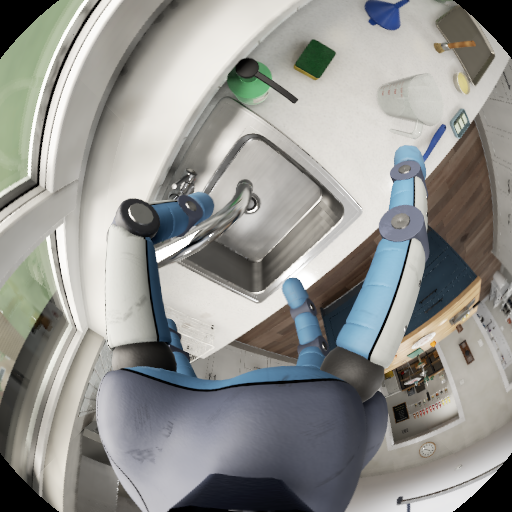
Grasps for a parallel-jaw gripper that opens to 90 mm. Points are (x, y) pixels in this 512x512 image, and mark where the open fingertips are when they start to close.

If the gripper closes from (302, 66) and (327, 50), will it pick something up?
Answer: No

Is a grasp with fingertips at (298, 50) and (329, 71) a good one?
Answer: Yes

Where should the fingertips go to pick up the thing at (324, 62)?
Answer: [[297, 52], [329, 70]]

